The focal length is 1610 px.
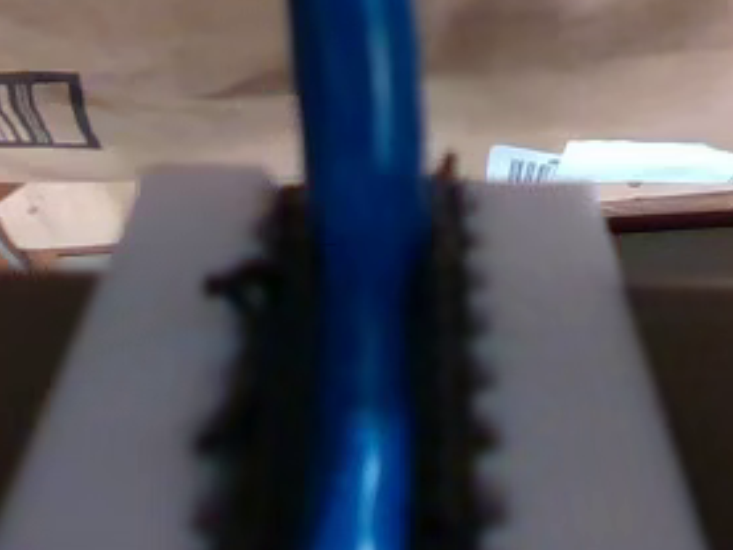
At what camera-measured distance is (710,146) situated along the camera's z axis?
0.38 meters

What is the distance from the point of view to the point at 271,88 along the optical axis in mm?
357

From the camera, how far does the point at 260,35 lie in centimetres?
34.2

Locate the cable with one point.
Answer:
(340, 59)

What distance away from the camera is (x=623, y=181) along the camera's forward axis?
407 mm

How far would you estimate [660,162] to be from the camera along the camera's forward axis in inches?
15.52

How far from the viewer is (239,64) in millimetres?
350

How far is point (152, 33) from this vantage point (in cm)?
34.2
